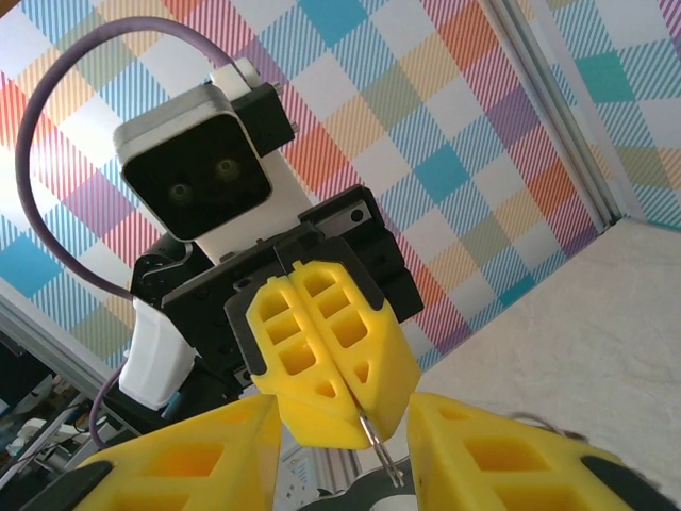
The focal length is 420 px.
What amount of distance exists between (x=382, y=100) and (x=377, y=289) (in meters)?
0.68

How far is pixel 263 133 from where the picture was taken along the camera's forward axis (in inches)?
6.09

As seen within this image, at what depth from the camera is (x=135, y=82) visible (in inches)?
26.72

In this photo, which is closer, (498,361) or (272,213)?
(272,213)

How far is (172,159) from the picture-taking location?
0.14 metres

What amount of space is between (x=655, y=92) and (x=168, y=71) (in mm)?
747

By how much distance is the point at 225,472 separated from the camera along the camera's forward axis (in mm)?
61

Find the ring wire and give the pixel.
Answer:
[379, 445]

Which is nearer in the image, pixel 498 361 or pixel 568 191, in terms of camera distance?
pixel 498 361

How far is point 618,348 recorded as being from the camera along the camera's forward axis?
629 mm

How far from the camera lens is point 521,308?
2.698 ft

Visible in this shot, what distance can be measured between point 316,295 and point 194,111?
7.5 centimetres

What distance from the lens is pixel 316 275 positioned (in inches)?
6.03

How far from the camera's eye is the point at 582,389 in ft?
2.02

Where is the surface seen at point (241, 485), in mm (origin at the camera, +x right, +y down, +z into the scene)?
(-14, 35, 63)

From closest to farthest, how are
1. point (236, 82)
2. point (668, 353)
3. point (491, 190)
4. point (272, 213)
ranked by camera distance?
point (236, 82), point (272, 213), point (668, 353), point (491, 190)

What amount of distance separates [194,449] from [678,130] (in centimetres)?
79.1

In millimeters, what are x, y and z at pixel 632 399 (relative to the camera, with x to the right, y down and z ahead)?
(402, 193, 560)
